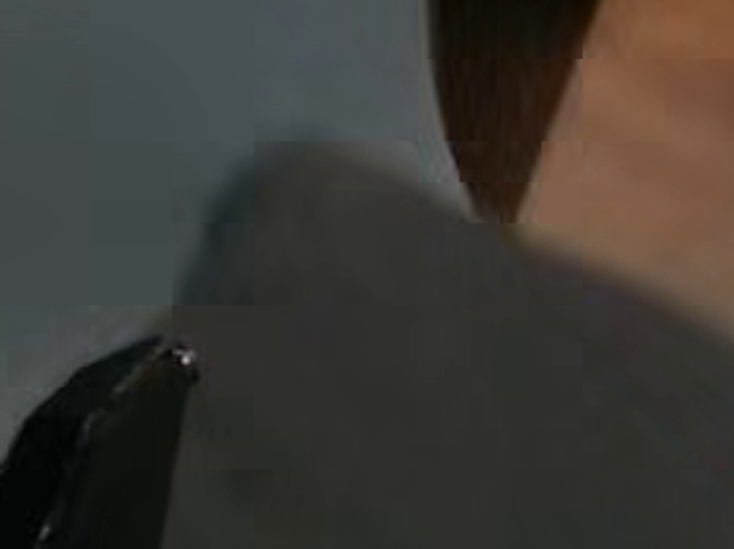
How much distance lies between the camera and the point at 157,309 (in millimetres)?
332

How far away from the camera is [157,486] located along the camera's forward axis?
102mm

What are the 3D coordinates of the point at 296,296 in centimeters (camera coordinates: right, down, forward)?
(-2.5, 0.8, 38.0)

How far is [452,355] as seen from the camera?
0.385m

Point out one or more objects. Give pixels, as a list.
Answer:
- pillow [470,522]

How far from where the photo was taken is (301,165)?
368 mm

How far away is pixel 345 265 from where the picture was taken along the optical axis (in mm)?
396

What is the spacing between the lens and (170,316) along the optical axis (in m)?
0.336

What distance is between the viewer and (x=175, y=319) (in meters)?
0.351

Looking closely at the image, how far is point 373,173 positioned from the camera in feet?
1.316
